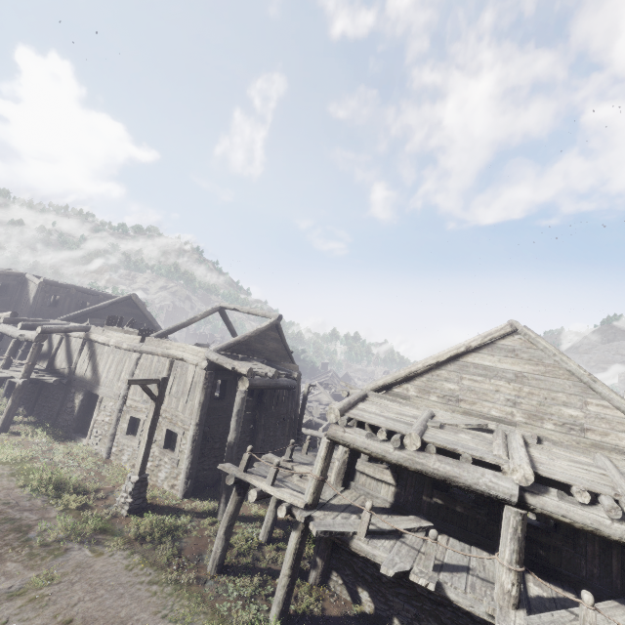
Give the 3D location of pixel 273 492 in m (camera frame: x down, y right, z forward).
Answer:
(5.04, -1.08, 8.73)

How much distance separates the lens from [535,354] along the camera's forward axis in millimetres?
9000

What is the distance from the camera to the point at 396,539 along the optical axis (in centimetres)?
775

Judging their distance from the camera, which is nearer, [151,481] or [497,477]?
[497,477]

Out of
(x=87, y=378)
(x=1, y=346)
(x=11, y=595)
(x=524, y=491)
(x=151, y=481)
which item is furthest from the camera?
(x=1, y=346)

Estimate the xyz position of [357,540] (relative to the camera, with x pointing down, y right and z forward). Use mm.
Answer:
(5487, 1093, 7520)

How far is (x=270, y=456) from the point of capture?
1174cm

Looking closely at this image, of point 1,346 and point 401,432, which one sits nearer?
point 401,432

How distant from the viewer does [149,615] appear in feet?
24.0

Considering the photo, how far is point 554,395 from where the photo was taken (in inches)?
338

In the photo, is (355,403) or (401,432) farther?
(355,403)

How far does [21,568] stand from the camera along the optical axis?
25.7 ft

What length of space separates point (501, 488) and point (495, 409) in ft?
10.0

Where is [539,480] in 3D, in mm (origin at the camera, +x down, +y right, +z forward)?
(4388, 5915, 8141)

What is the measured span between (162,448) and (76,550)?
5.00 metres

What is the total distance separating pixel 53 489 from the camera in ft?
35.8

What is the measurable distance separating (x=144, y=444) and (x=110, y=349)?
7.92 m

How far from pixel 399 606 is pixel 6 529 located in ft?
37.2

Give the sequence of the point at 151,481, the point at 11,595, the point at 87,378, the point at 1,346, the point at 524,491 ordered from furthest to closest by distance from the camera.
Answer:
the point at 1,346, the point at 87,378, the point at 151,481, the point at 11,595, the point at 524,491

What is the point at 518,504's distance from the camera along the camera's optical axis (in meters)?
6.61

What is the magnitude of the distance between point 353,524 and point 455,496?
313 centimetres

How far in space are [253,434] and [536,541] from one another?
42.3ft

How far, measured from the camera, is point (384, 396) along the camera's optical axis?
10.5 m
